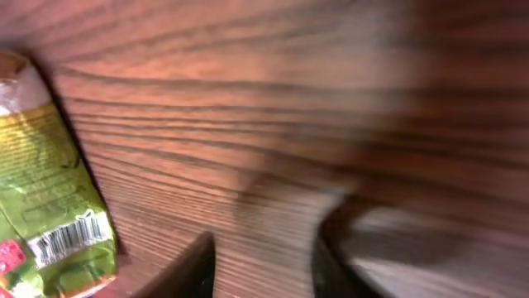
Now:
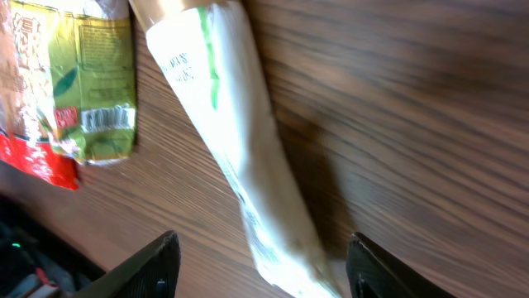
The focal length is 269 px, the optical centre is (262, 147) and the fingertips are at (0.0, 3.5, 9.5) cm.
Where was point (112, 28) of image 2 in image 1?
[23, 123]
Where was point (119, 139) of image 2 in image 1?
[96, 258]
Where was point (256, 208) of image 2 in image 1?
out of view
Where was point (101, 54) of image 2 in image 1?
[19, 161]
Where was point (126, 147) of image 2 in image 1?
[109, 265]
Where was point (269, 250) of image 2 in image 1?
out of view
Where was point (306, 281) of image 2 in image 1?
out of view
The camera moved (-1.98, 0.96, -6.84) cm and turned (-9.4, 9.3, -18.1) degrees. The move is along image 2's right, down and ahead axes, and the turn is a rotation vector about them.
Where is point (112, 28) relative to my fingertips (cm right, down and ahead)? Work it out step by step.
In image 1: (23, 123)
Lens distortion: small
Corrected for the turn = (23, 123) rotated by (9.4, -9.3, 18.1) degrees = (-54, -32)
Shift in x = -54 − 112 = -166 px
Pixels from centre = -54 − 262 = -316 px
Depth = (focal length × move right − pixels from centre × move ahead) ÷ shift = (269 × (-1.98) − (-316) × (-6.84)) ÷ (-166) = (-532.62 − 2161.44) ÷ (-166) = -2694.06 ÷ (-166) = 16.2 cm
Right of the camera = (x − centre x) × depth ÷ focal length = (112 − 262) × 16.2 ÷ 269 = -9.0 cm
Down from the camera = (y − centre y) × depth ÷ focal length = (28 − 147) × 16.2 ÷ 269 = -7.2 cm
Offset = (right, down, depth) − fingertips = (-9.0, -7.2, 16.2) − (0.0, 3.5, 9.5) = (-9.0, -10.7, 6.7) cm
Between the fingers? no
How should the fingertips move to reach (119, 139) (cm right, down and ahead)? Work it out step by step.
In image 1: (96, 258)
Lens distortion: small
Corrected for the turn = (96, 258) rotated by (9.4, -9.3, 18.1) degrees = (14, 153)
Shift in x = 14 − 119 = -105 px
Pixels from centre = 14 − 262 = -248 px
Depth = (focal length × move right − pixels from centre × move ahead) ÷ shift = (269 × (-1.98) − (-248) × (-6.84)) ÷ (-105) = (-532.62 − 1696.32) ÷ (-105) = -2228.94 ÷ (-105) = 21.2 cm
Right of the camera = (x − centre x) × depth ÷ focal length = (119 − 262) × 21.2 ÷ 269 = -11.3 cm
Down from the camera = (y − centre y) × depth ÷ focal length = (139 − 147) × 21.2 ÷ 269 = -0.6 cm
Offset = (right, down, depth) − fingertips = (-11.3, -0.6, 21.2) − (0.0, 3.5, 9.5) = (-11.3, -4.1, 11.7) cm
Between the fingers? no
